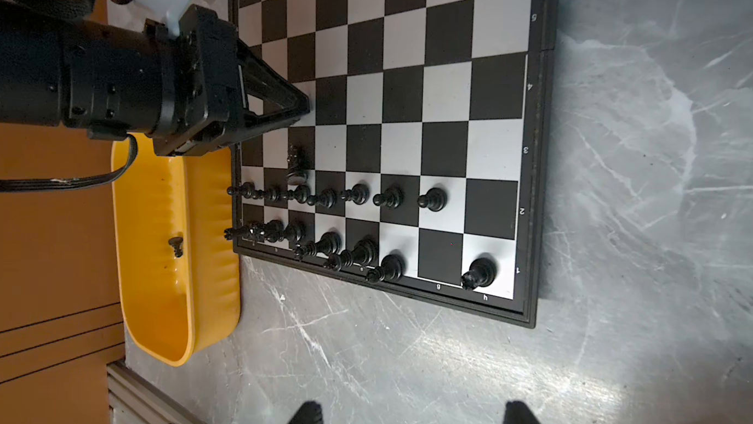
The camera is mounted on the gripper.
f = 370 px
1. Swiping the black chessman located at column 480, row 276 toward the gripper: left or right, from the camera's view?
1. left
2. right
1.
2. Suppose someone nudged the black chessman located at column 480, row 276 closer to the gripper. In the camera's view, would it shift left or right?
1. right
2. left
2.
